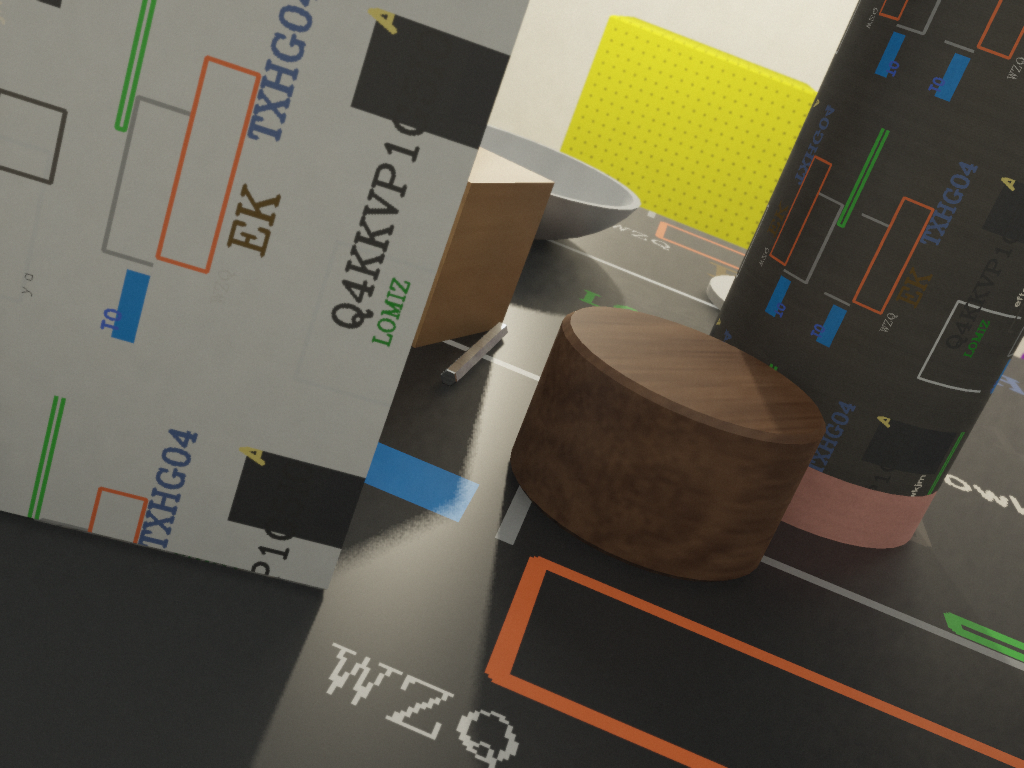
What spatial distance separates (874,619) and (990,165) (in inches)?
3.82

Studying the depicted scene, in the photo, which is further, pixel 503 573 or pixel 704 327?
pixel 704 327

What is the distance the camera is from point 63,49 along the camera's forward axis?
140 millimetres

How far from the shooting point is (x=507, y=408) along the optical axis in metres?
0.269

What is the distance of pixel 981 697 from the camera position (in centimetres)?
21.9

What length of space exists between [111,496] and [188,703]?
3.7 centimetres

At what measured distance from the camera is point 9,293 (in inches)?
5.95

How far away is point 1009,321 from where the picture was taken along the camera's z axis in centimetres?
25.0

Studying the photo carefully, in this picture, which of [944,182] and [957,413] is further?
[957,413]

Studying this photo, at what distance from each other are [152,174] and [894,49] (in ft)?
0.538

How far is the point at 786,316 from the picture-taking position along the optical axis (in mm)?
258

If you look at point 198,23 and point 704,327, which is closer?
point 198,23

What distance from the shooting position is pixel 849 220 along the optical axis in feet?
0.808

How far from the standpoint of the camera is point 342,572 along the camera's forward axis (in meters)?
0.181

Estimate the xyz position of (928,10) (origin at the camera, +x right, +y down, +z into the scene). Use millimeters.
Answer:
(86, -78, 233)

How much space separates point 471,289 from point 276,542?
0.136 m

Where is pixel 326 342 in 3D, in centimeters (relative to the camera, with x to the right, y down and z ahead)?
(-2.6, -0.6, 15.8)
